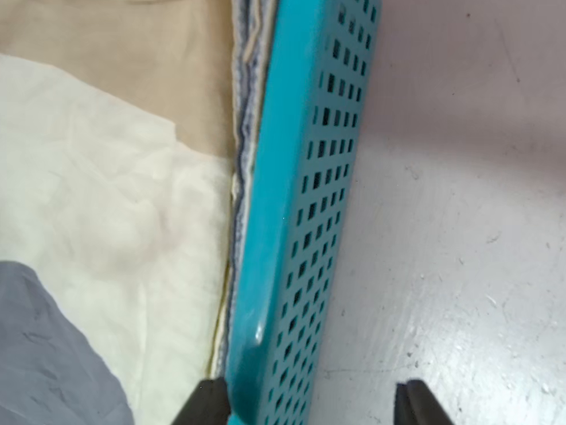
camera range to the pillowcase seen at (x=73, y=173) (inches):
7
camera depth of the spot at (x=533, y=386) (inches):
6
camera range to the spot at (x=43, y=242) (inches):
8
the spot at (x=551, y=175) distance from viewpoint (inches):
6
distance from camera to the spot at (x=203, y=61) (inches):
5
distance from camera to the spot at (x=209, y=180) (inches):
5
